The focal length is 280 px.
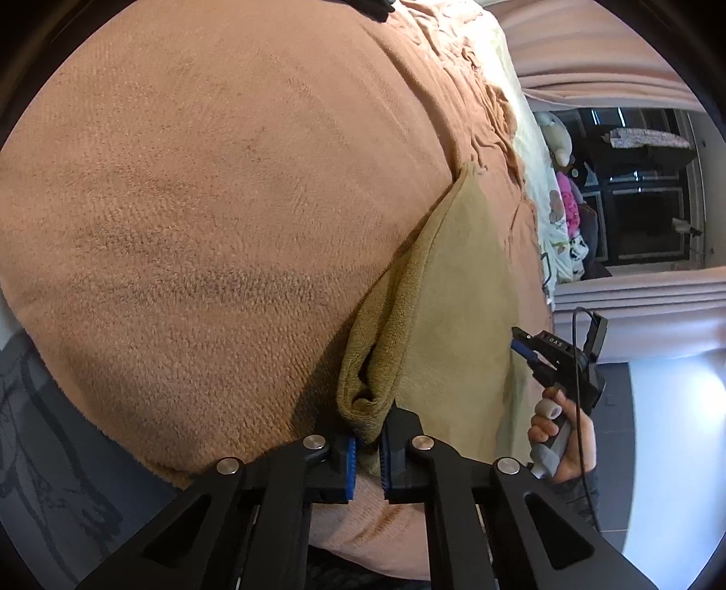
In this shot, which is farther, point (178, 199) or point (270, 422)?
point (270, 422)

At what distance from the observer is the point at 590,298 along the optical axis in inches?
56.57

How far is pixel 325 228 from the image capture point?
0.417 feet

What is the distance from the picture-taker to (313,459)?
0.077 meters

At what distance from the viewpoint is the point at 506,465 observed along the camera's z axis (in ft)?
0.219

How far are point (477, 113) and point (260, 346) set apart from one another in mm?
659

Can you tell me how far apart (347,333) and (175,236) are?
87mm

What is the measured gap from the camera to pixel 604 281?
1.342 m

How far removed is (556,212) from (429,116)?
166.5 centimetres

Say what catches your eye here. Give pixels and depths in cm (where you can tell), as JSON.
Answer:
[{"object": "olive cloth", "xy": [458, 317]}, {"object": "dark cabinet", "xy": [644, 204]}, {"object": "orange-brown blanket", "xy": [204, 204], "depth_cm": 7.9}]

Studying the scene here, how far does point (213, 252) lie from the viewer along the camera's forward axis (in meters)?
0.083

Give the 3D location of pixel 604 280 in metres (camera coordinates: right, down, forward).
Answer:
(1.592, -0.227, 1.346)

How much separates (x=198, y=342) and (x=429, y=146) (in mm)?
259

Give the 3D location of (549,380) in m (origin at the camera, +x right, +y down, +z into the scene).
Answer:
(0.251, 0.090, 0.313)

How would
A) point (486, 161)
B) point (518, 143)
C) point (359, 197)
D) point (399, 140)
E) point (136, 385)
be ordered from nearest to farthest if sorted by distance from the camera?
point (136, 385) < point (359, 197) < point (399, 140) < point (486, 161) < point (518, 143)

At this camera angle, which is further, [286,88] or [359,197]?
[359,197]

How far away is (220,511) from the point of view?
0.168ft

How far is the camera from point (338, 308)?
13.2cm
